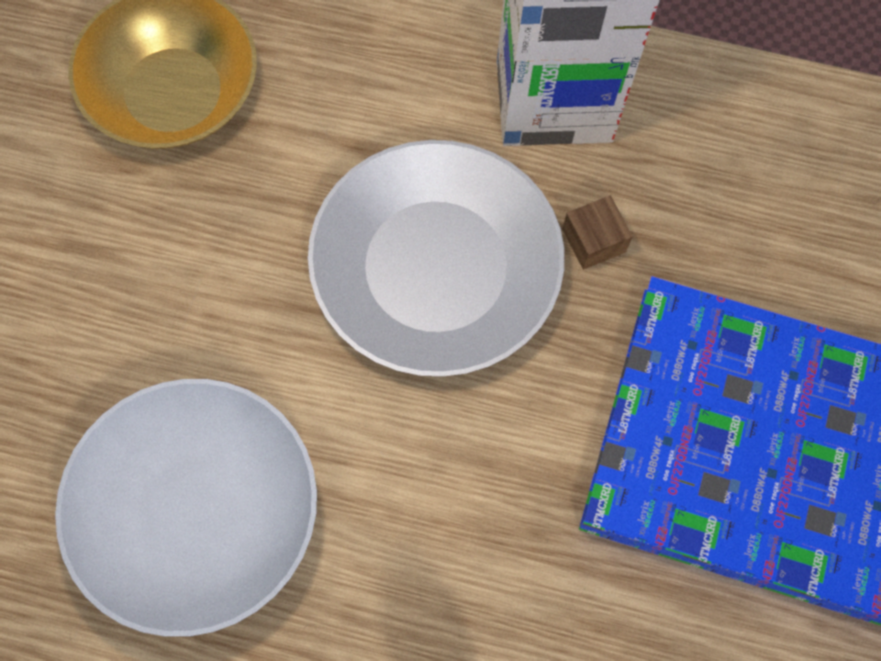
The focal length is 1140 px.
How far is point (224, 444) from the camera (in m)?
0.717
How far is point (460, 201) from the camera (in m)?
0.777
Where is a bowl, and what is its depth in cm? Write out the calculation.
Position in the image: (161, 70)
Endpoints: (68, 74), (254, 74)
Apparent size = 254 − 68 = 186 px
Physical size ≈ 12.5 cm
Distance = focal length × physical size / apparent size = 1140 × 12.5 / 186 = 76.6 cm
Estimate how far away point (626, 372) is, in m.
0.719
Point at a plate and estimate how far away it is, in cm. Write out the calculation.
Position in the image: (436, 258)
Endpoints: (308, 258), (563, 258)
Apparent size = 563 − 308 = 255 px
Physical size ≈ 16.6 cm
Distance = focal length × physical size / apparent size = 1140 × 16.6 / 255 = 74.2 cm
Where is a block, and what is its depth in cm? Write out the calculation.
Position in the image: (596, 232)
Endpoints: (584, 205), (610, 258)
Apparent size = √((610 − 584)² + (258 − 205)²) = 59 px
Physical size ≈ 3.9 cm
Distance = focal length × physical size / apparent size = 1140 × 3.9 / 59 = 75.4 cm
